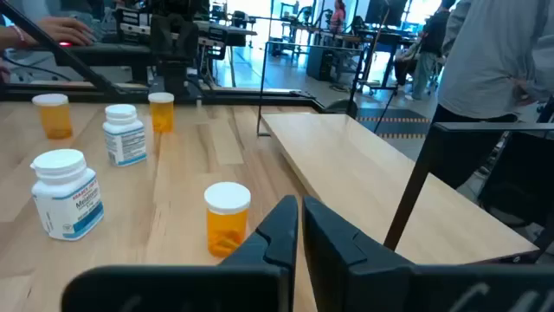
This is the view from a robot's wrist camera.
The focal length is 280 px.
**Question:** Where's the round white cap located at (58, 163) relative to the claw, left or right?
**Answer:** left

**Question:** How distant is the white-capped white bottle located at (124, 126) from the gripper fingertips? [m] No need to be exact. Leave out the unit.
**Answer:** 0.37

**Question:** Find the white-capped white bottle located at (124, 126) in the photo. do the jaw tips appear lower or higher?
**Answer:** lower

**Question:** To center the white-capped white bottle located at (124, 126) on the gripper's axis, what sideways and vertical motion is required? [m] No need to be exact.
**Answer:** left by 0.23, down by 0.04

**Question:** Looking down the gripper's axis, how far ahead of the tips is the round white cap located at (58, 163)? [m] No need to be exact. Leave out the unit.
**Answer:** 0.14

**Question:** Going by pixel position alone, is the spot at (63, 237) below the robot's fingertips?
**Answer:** yes

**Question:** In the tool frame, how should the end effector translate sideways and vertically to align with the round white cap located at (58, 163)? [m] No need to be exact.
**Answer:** left by 0.21, down by 0.04

